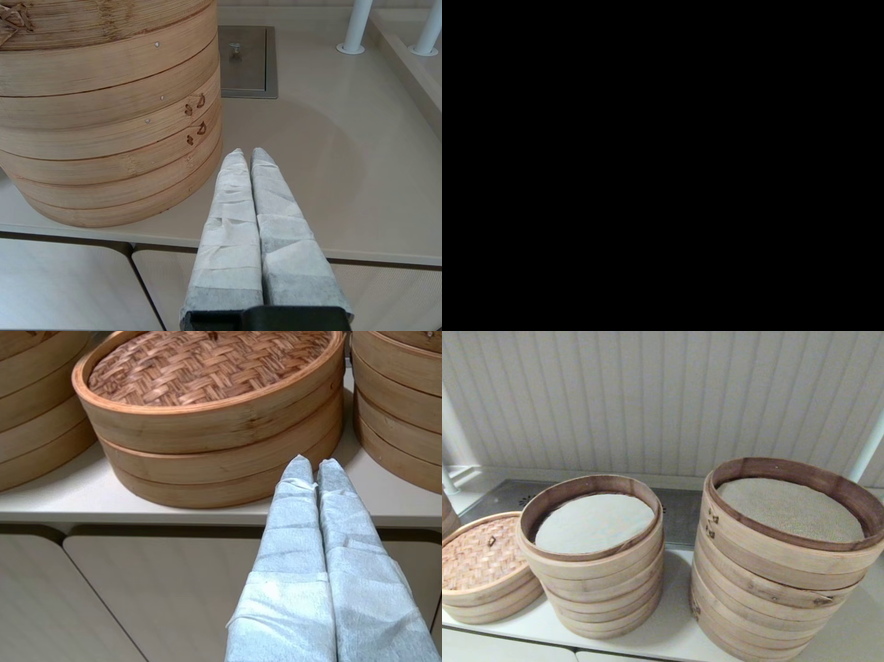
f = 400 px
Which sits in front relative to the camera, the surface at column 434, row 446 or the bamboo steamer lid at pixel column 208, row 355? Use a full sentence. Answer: Looking at the surface at column 434, row 446 and the bamboo steamer lid at pixel column 208, row 355, the camera sits closer to the surface at column 434, row 446.
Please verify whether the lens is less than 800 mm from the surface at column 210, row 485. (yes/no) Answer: yes
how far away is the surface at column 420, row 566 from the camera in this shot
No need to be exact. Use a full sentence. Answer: The estimated depth of the surface at column 420, row 566 from the camera is 370 mm.
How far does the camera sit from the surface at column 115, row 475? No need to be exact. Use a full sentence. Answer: The surface at column 115, row 475 lies at roughly 466 mm from the camera.
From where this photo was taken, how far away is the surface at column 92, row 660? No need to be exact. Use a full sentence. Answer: The surface at column 92, row 660 appears at a camera distance of 736 mm.
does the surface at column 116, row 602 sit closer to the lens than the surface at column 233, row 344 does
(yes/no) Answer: no
